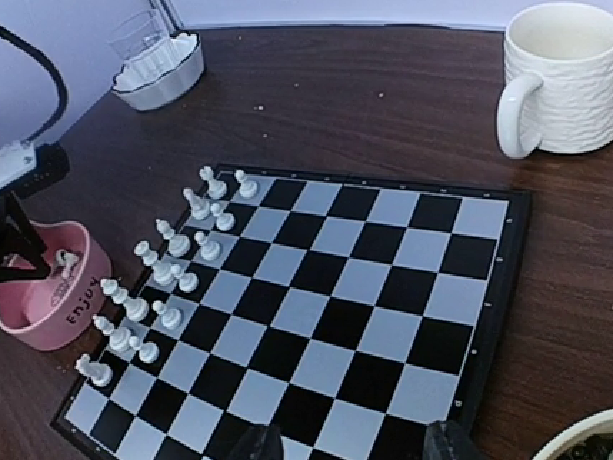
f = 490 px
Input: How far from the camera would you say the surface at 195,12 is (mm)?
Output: ~795 mm
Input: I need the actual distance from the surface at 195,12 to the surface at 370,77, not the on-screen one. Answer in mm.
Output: ~470 mm
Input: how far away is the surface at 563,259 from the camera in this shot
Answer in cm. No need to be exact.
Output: ~28 cm
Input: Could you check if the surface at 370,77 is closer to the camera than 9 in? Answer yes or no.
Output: no
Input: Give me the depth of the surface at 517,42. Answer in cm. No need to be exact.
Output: ~32 cm
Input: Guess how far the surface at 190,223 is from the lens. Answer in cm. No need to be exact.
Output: ~41 cm
